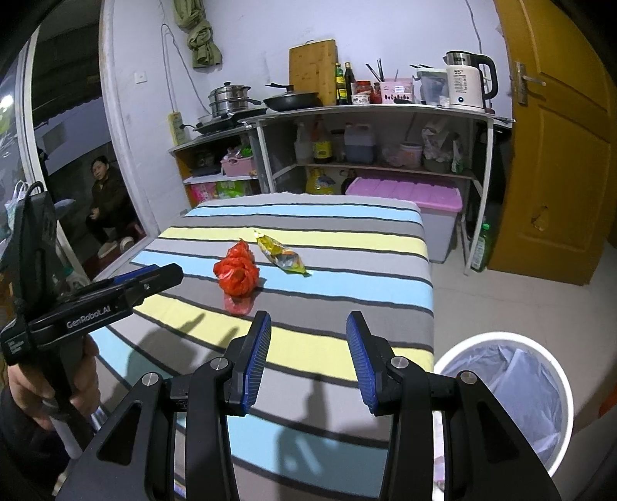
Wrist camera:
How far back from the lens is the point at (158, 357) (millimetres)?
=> ~233 mm
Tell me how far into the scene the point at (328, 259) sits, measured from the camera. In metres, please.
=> ~0.34 m
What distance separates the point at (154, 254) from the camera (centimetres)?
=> ~45 cm
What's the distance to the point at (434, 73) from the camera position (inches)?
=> ~26 in
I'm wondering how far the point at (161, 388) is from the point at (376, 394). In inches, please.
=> ~3 in
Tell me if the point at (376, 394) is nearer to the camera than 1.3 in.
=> nope
